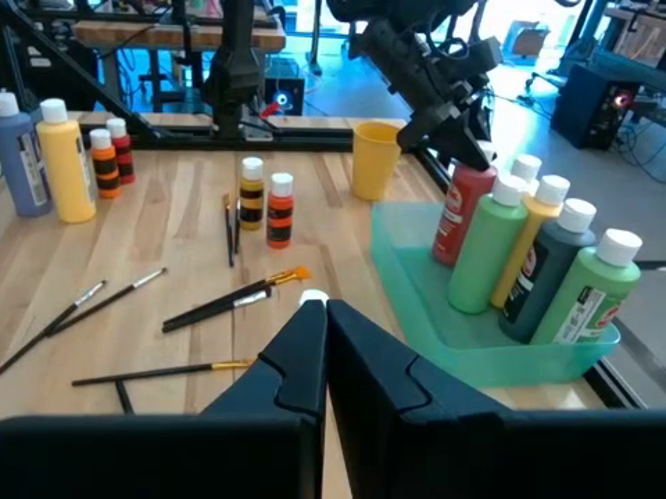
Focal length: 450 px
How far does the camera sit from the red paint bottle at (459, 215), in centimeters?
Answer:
Roughly 56.4 cm
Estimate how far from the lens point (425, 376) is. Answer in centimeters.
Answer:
Roughly 6.9 cm
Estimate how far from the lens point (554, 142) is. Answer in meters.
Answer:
Roughly 3.320 m
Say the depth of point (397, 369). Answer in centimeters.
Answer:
Roughly 7.2 cm
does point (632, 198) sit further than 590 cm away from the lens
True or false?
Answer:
False
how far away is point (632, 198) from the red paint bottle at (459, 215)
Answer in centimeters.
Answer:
Roughly 264.7 cm
